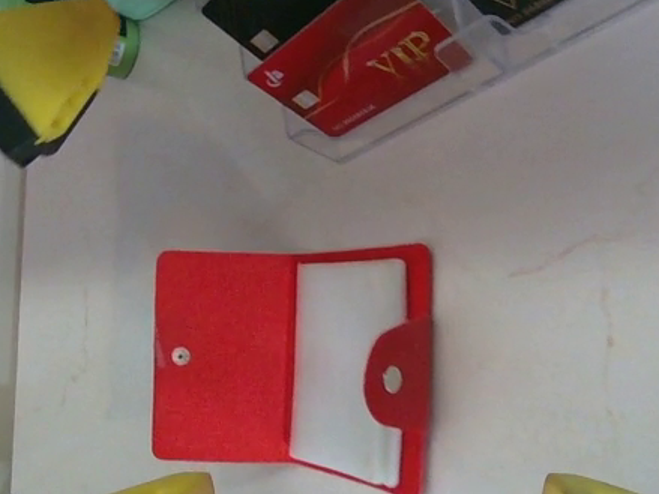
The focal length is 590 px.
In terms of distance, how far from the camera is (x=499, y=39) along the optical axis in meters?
0.23

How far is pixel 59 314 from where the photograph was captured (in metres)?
0.58

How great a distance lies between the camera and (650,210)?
181 mm

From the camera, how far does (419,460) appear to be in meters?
0.23

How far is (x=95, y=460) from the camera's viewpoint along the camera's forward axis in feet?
1.60

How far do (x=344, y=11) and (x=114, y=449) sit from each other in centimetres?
38.4

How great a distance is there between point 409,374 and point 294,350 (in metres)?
0.09

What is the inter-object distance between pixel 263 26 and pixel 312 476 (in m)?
0.21

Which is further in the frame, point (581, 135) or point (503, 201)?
point (503, 201)

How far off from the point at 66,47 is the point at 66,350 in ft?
1.22

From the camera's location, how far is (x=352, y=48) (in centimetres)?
24.2

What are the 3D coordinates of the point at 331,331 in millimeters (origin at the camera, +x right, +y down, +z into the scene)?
(1, 41, 286)

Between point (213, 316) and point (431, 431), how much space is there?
12.2 centimetres

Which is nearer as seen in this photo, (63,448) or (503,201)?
(503,201)

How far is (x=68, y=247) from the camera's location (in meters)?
0.58

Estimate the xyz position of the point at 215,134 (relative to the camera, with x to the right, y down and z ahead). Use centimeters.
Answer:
(-7.2, -7.1, 38.9)

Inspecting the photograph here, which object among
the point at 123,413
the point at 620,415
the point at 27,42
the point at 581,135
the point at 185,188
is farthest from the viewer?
the point at 123,413

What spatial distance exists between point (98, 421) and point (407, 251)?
356 mm

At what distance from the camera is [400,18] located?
22.5 cm

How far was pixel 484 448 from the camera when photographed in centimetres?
21.6

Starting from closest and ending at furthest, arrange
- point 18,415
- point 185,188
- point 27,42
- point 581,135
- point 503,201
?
point 581,135
point 503,201
point 27,42
point 185,188
point 18,415

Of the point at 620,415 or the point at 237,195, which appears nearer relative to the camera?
the point at 620,415

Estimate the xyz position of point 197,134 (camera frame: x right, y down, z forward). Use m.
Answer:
(-0.088, -0.075, 0.408)
